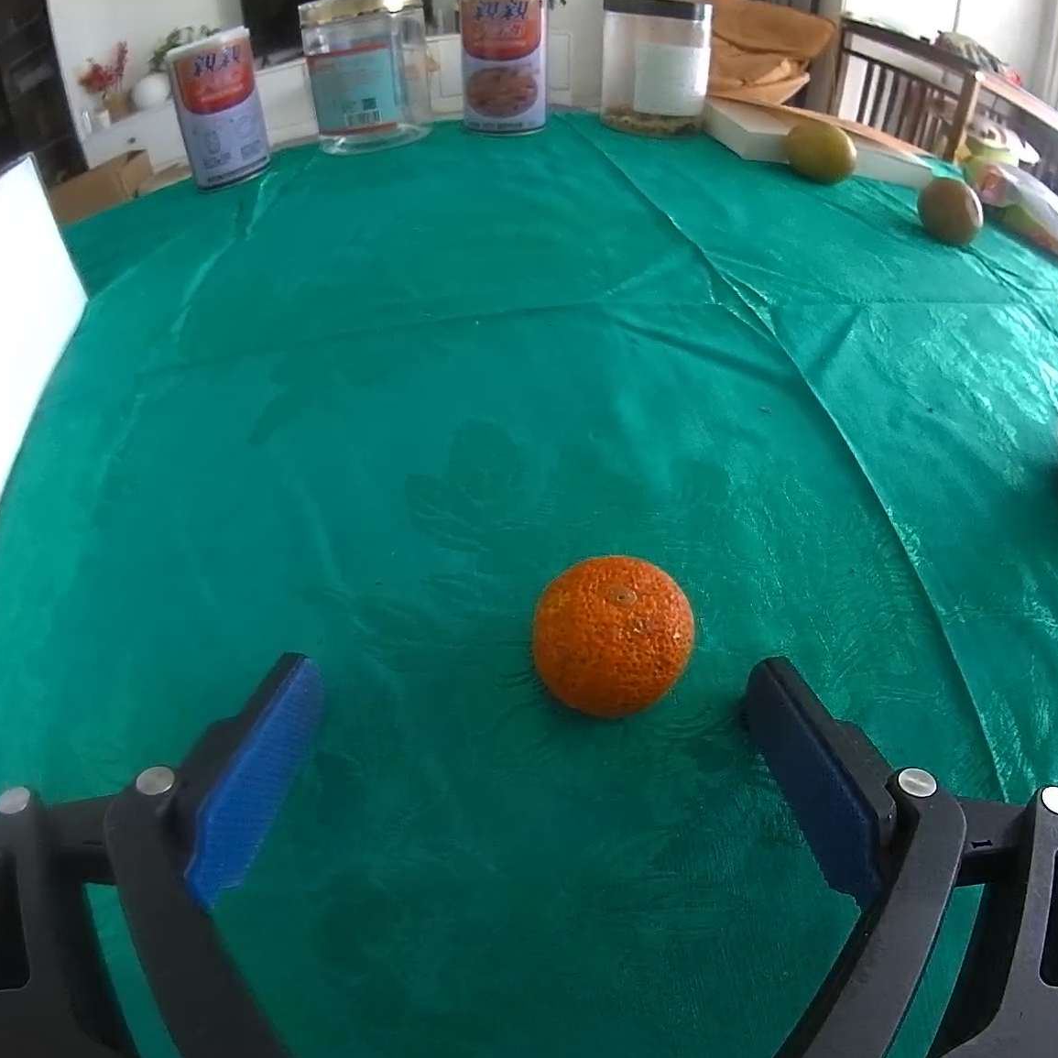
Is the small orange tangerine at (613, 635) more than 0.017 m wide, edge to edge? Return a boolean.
True

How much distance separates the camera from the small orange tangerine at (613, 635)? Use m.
Roughly 0.099 m.

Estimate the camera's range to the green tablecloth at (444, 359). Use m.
Roughly 0.181 m.

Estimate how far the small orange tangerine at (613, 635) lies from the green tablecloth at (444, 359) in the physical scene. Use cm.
Roughly 11.7 cm.

